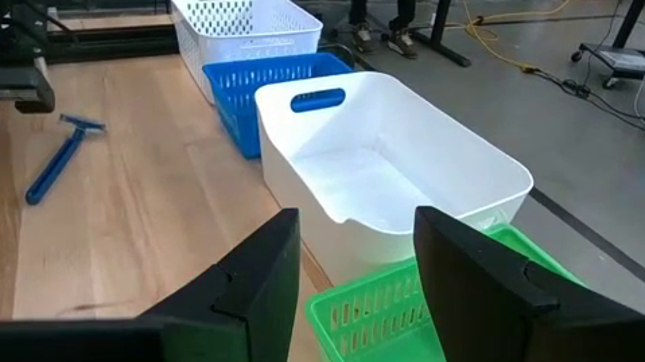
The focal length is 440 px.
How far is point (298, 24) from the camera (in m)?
0.566
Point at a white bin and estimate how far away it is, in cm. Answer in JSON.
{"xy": [372, 156], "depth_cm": 43.6}
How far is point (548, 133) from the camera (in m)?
2.363
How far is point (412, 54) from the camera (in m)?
3.157
